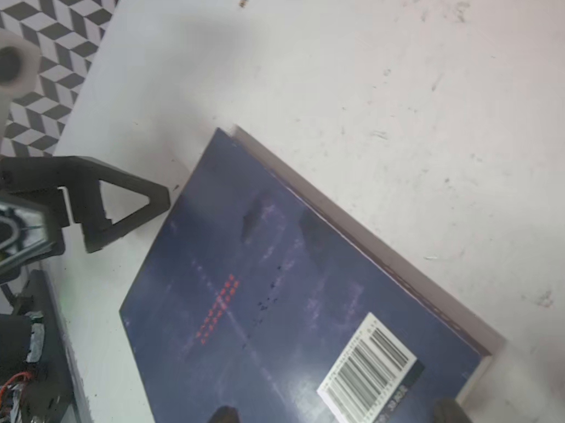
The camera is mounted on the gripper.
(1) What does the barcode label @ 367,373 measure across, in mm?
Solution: 24 mm
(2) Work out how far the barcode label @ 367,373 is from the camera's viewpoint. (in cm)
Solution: 14.2 cm
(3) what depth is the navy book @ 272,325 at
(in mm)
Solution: 178 mm
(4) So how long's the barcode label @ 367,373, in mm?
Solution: 39 mm
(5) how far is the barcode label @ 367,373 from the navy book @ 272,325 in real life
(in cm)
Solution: 5.4 cm
